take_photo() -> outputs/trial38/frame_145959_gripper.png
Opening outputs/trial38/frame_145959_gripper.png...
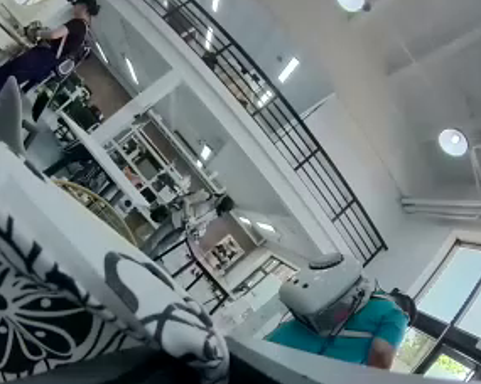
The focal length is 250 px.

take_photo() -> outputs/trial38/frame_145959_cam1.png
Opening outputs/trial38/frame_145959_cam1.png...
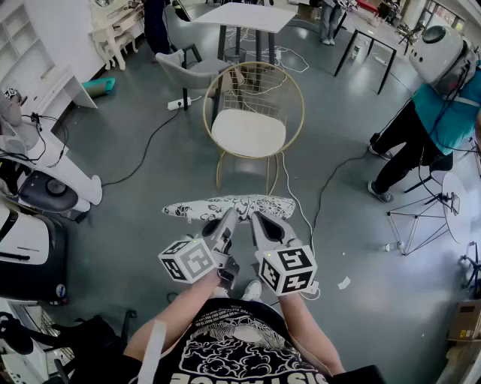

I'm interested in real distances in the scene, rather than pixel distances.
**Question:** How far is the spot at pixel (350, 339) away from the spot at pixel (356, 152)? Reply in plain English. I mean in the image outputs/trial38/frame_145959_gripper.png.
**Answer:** Somewhere around 16.6 ft.

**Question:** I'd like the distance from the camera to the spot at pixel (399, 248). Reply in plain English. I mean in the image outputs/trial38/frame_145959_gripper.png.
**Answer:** Roughly 15.9 ft.

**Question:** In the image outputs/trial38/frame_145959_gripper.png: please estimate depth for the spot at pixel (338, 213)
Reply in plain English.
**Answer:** Roughly 16.1 ft from the viewpoint.

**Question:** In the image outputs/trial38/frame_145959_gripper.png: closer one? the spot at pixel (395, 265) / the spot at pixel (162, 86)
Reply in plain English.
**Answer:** The spot at pixel (162, 86), it seems.

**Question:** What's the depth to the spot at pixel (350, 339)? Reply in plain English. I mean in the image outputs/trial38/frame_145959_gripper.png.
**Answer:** The spot at pixel (350, 339) sits about 3.0 ft away.

